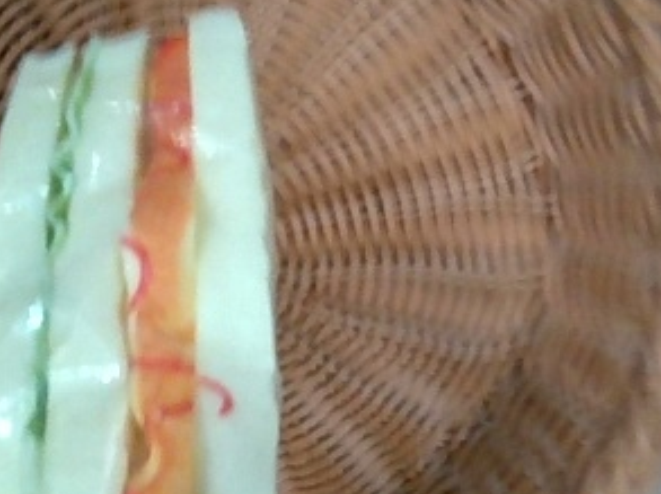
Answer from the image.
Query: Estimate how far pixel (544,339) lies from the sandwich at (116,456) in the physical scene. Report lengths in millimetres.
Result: Estimated: 182 mm.
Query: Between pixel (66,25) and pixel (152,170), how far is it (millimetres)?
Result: Just about 147 mm.
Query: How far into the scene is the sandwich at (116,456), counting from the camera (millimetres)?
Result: I'd estimate 119 mm.
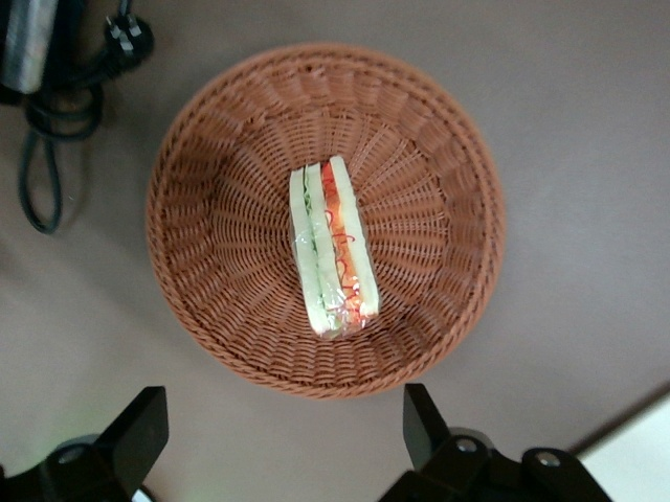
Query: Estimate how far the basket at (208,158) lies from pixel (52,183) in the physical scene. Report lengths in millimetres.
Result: Estimated: 175 mm.
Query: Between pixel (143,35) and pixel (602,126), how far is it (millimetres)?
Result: Just about 394 mm.
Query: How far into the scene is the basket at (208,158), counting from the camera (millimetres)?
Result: I'd estimate 351 mm.
